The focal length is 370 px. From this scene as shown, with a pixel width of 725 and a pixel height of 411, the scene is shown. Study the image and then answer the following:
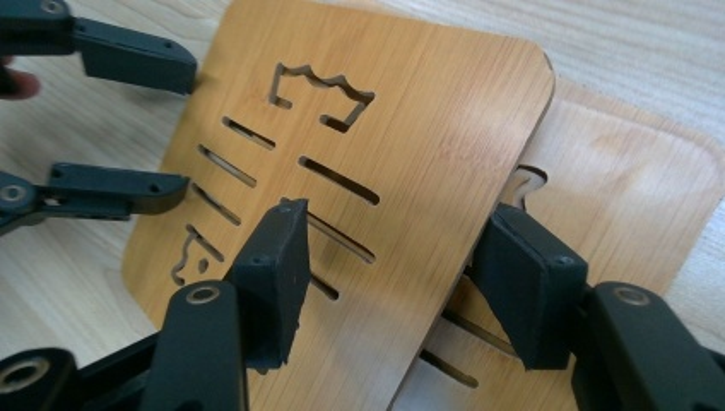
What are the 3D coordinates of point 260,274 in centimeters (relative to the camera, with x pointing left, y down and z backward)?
(1.8, 1.3, -6.7)

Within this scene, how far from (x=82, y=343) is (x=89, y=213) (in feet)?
0.349

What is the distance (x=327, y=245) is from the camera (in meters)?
0.106

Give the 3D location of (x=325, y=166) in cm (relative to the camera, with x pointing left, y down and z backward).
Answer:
(1.1, -1.1, -11.0)

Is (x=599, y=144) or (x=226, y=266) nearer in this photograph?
(x=599, y=144)

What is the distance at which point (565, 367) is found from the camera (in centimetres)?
7.2

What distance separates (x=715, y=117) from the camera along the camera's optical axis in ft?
0.330

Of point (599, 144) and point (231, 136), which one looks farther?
point (231, 136)

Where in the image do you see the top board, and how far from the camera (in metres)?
(428, 120), 0.094 metres

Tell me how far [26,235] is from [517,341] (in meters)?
0.259

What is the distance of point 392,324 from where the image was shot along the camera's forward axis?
0.304 ft

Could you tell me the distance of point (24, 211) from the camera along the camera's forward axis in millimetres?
114

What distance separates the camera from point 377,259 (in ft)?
0.317

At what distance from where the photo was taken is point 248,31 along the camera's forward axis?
0.148 m

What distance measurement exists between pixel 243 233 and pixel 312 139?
0.138ft

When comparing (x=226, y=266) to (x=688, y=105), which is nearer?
(x=688, y=105)

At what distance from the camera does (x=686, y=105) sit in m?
0.103
